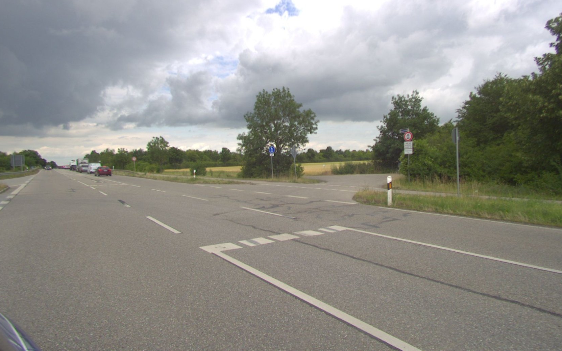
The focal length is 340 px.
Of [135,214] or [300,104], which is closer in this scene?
[135,214]

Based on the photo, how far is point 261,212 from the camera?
10.3m

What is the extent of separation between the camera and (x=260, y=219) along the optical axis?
9181 mm

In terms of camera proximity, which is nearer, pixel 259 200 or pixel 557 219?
pixel 557 219

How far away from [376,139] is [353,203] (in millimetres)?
32650

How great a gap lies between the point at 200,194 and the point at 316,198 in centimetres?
662

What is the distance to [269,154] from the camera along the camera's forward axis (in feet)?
116

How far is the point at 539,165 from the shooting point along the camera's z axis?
53.6 ft

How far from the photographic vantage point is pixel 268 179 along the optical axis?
100.0ft

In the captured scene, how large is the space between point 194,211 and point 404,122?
103ft

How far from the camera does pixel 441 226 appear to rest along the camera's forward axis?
7.53 meters

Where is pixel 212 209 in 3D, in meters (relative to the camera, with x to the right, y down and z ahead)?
(-2.34, 1.10, 11.51)

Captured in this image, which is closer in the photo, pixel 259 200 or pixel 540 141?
pixel 259 200

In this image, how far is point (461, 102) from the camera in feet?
82.6

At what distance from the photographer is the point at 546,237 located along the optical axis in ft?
20.7

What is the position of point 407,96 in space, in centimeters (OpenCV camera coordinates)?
(1508, -924, 3982)

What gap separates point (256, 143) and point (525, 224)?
26.6 m

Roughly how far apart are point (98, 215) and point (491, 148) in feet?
69.6

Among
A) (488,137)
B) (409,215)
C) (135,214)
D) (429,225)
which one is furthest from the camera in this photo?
(488,137)

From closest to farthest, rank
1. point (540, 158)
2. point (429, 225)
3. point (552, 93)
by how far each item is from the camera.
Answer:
point (429, 225)
point (552, 93)
point (540, 158)

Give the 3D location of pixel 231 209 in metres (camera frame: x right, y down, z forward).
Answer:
(-1.66, 1.09, 11.30)

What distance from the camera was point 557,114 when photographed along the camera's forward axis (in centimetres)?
1347

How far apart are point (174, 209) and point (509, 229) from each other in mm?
9581
